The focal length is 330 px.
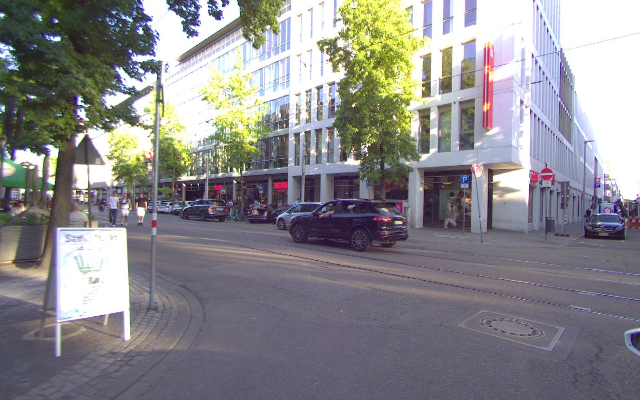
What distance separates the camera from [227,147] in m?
27.1

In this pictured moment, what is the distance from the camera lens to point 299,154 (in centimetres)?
2869

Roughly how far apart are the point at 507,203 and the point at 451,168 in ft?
14.4

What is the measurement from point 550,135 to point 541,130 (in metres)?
3.78

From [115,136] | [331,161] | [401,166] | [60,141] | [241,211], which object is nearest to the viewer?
[60,141]

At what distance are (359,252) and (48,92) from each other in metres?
8.23

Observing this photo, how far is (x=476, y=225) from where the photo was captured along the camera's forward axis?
18741 mm

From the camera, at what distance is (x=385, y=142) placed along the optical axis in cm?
1795

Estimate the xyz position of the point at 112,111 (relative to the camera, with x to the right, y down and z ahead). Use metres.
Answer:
(-4.65, -1.94, 7.25)

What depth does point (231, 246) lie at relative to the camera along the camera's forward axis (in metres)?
10.8

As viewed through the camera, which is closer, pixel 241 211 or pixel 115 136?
pixel 241 211

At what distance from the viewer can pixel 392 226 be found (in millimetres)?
10361

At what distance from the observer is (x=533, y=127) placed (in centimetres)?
2237

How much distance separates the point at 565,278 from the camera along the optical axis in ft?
23.0

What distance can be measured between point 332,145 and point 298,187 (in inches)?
232

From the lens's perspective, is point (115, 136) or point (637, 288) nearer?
point (637, 288)

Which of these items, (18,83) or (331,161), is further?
(331,161)

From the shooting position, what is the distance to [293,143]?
1170 inches

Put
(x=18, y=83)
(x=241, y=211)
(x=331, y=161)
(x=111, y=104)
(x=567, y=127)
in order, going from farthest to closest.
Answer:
1. (x=567, y=127)
2. (x=241, y=211)
3. (x=331, y=161)
4. (x=111, y=104)
5. (x=18, y=83)

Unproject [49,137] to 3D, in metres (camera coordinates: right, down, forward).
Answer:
(-5.61, -1.29, 6.76)

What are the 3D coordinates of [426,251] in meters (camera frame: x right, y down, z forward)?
(3.31, 1.51, 10.42)

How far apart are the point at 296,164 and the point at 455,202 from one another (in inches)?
525

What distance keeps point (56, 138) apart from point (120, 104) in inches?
58.5
